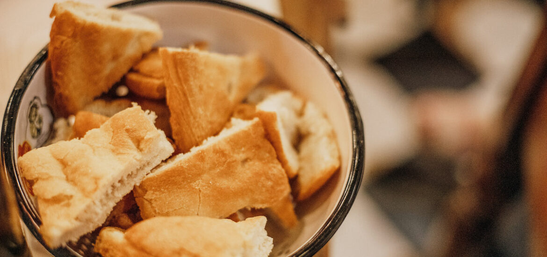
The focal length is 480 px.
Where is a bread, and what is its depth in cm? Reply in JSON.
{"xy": [216, 177], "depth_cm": 24.8}
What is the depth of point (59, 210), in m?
0.212
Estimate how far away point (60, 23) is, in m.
0.246
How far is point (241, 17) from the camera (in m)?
0.313
